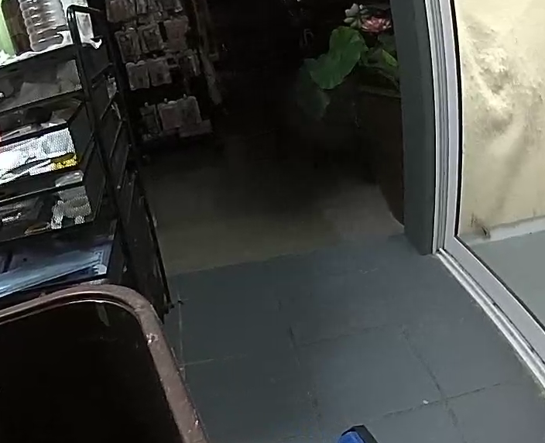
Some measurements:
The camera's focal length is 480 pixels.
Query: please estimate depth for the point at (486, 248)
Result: Depth: 1.437 m.
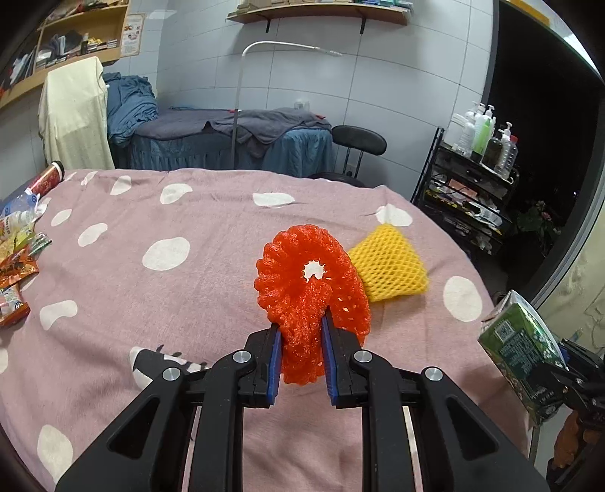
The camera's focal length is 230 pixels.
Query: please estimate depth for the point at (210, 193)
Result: Depth: 0.373 m.
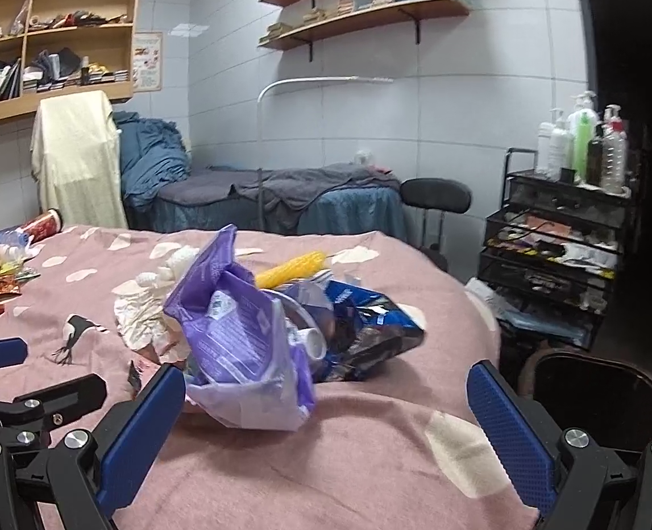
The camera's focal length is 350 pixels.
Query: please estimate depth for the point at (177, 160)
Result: Depth: 2.014 m.
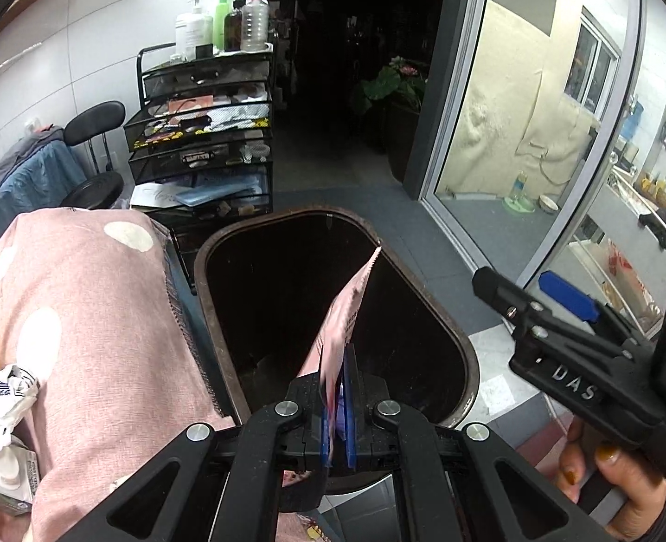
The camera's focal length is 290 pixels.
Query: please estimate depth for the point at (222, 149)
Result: Depth: 0.535 m.
